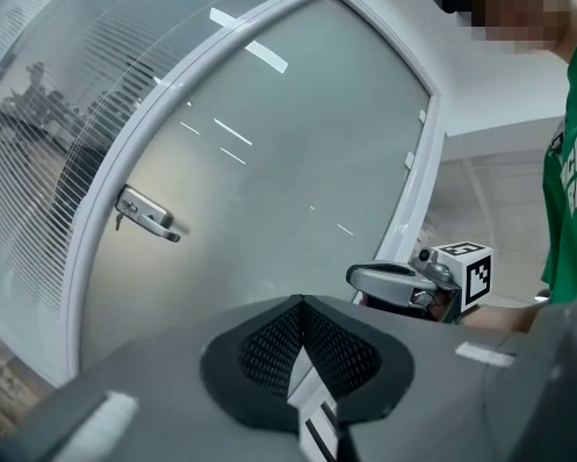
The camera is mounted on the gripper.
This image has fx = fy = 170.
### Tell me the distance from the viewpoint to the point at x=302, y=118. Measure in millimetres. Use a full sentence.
Along the camera's viewing axis, the point at x=302, y=118 is 515 millimetres out.

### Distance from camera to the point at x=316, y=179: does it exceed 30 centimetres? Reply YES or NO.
YES

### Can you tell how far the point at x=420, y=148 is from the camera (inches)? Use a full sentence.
In this image, the depth of the point at x=420, y=148 is roughly 27.4 inches.

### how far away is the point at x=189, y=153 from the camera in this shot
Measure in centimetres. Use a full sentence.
From the lens, the point at x=189, y=153 is about 43.4 centimetres away.

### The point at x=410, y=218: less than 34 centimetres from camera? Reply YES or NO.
NO

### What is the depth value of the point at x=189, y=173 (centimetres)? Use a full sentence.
The depth of the point at x=189, y=173 is 44.5 centimetres.

